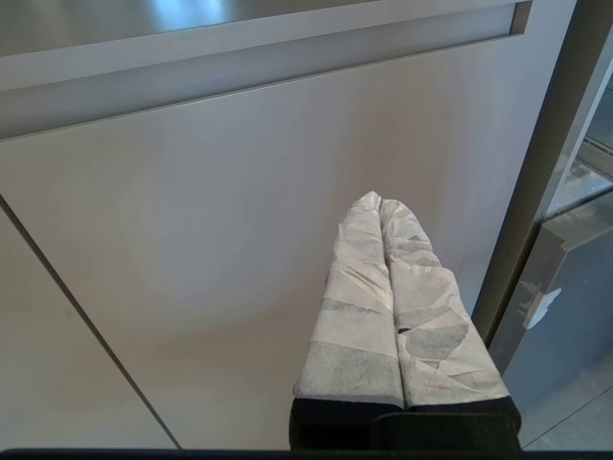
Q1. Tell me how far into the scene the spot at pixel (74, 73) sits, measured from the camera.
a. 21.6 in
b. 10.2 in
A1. b.

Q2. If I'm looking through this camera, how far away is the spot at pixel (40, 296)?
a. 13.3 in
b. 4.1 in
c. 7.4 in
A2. a.

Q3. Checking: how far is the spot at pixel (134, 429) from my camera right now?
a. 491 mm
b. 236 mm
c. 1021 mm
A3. a.

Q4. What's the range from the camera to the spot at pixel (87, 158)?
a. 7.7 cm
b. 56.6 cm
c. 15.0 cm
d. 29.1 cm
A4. d.

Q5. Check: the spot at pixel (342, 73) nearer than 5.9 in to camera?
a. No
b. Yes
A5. a.

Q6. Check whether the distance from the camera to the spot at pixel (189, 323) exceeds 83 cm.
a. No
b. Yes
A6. a.

